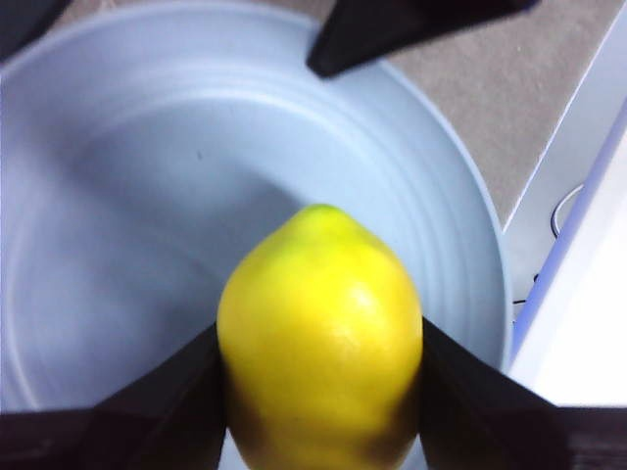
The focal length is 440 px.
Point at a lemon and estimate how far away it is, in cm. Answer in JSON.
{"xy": [320, 317], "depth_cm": 10.0}
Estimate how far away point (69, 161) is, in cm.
18.7
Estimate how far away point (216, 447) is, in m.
0.11
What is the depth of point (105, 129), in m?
0.19
